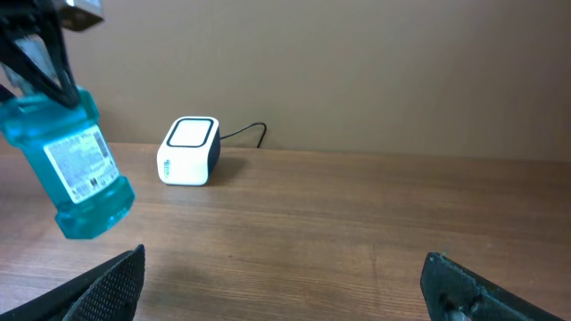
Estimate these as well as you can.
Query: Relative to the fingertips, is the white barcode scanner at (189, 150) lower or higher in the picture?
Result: The white barcode scanner at (189, 150) is higher in the picture.
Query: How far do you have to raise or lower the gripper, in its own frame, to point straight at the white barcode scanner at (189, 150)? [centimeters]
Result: It's 11.6 centimeters down.
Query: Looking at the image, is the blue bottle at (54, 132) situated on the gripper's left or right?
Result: Confirmed: left.
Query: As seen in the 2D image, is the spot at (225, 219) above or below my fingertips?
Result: The spot at (225, 219) appears above the fingertips in the 2D image.
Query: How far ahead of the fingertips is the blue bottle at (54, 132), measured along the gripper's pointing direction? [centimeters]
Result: Close to 14.4 centimeters.
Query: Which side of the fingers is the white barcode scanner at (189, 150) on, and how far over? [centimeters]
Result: From here, 15.9 centimeters left.
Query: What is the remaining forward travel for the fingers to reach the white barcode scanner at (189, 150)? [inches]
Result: It's 14.7 inches.
